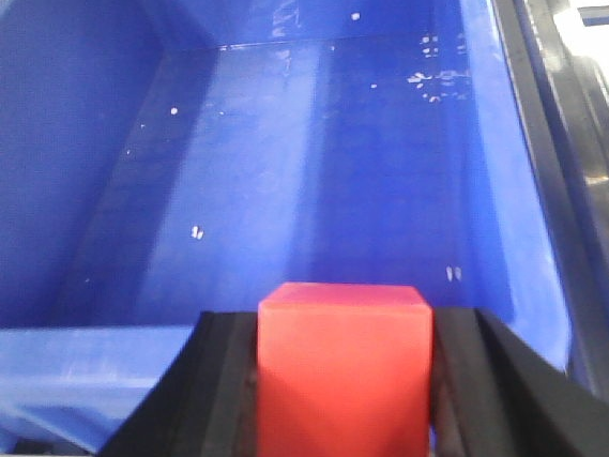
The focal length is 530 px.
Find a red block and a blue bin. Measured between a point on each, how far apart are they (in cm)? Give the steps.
Red block: pixel (344, 349), depth ≈ 9.9 cm
Blue bin: pixel (227, 132), depth ≈ 52.1 cm
Offset across the image ≈ 14.9 cm
Depth offset = 52.1 − 9.9 = 42.2 cm
Distance = √(offset across the image² + depth offset²) = √(14.9² + 42.2²) = 44.8 cm
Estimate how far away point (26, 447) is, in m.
0.325
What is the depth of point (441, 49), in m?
0.533
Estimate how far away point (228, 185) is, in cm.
47.4
